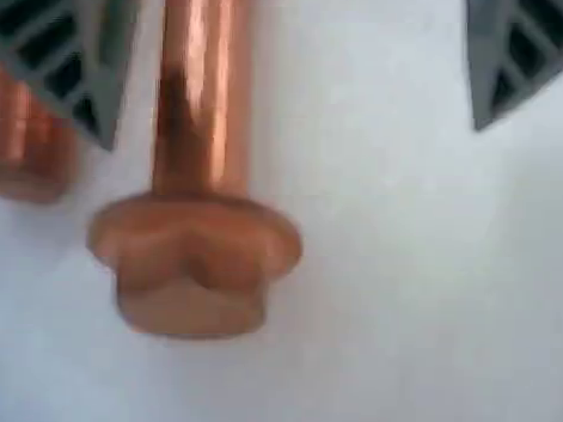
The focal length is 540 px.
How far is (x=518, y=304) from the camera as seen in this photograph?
141mm

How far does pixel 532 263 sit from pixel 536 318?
0.02 m

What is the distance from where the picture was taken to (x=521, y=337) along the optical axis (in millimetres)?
144

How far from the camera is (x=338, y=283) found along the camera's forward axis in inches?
5.36

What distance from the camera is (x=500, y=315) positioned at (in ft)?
0.47

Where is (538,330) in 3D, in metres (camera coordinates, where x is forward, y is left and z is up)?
(0.144, -0.067, -0.031)

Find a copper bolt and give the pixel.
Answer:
(200, 161)

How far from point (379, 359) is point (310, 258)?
35 mm

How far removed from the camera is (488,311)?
14.1cm

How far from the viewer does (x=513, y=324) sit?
14.3 centimetres

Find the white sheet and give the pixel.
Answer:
[450,354]

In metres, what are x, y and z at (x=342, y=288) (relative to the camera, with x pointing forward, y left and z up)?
(0.137, -0.015, -0.020)

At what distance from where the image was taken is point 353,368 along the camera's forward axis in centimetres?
14.5

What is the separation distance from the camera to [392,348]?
0.14 metres
